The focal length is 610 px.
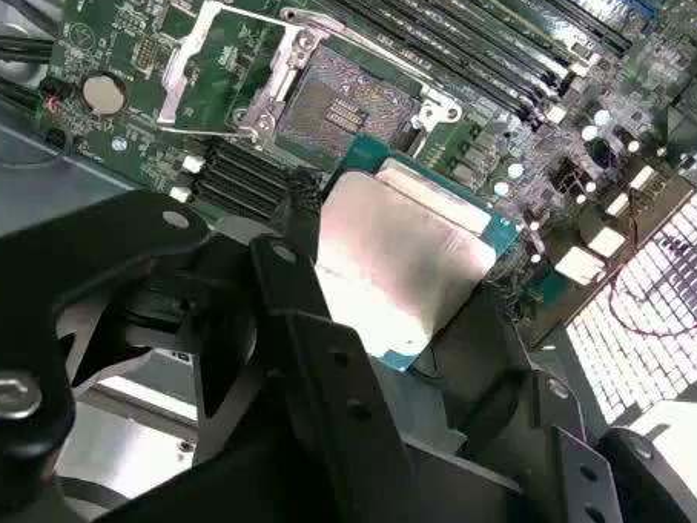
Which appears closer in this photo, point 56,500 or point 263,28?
point 56,500

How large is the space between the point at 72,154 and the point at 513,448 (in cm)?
30.4

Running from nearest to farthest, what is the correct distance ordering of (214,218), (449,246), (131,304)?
1. (131,304)
2. (449,246)
3. (214,218)

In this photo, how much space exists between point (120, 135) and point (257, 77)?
0.082 m

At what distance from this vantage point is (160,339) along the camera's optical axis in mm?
101

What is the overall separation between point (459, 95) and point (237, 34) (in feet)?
0.375

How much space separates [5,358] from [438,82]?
0.915 feet

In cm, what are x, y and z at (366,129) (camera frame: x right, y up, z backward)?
(0.9, 6.9, -32.4)

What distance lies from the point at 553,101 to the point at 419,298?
0.627 ft

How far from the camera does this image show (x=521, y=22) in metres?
0.294

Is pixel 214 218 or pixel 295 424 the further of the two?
pixel 214 218

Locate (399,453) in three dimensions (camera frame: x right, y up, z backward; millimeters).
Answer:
(6, -24, -73)

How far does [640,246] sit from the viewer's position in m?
0.320

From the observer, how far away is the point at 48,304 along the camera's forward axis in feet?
0.240

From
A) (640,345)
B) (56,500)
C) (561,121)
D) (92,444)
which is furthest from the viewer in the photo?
(92,444)

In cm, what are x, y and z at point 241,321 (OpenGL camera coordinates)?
(-1.9, -1.0, -10.6)

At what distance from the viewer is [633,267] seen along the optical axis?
0.319 metres

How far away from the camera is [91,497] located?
0.361m

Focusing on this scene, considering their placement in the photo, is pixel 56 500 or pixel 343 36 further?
pixel 343 36

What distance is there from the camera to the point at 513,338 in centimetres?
13.4

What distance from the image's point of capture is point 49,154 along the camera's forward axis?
32.4 centimetres

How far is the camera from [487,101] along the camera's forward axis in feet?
1.040
